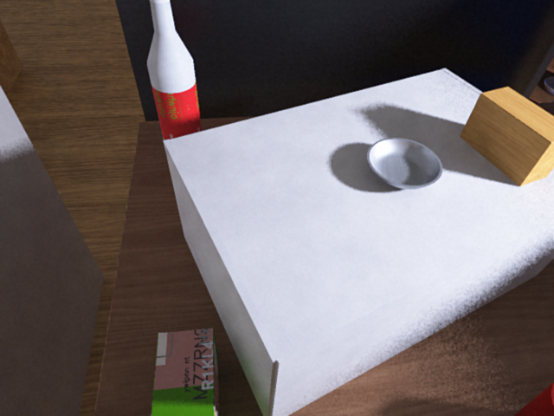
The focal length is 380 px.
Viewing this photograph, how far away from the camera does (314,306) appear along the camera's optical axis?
13.41 inches

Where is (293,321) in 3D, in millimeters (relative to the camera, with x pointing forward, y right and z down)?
(330, 14, 98)

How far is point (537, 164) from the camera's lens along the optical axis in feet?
1.419

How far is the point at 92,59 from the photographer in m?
2.212

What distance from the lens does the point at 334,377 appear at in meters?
0.435

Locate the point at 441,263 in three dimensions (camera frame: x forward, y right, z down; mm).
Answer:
(378, 162, 55)

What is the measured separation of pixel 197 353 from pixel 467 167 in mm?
394

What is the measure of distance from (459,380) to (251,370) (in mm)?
277

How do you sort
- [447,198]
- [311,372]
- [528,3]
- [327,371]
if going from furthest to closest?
[528,3] → [447,198] → [327,371] → [311,372]

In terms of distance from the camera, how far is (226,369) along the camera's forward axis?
1.617 ft

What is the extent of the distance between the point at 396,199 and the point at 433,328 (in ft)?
0.665

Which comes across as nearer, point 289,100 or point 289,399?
point 289,399

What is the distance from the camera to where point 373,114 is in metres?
0.546

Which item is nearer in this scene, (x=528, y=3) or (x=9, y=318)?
(x=9, y=318)

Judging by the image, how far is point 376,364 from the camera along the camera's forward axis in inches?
19.57

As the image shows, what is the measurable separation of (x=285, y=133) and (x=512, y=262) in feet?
1.044

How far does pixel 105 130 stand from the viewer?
177.8 cm
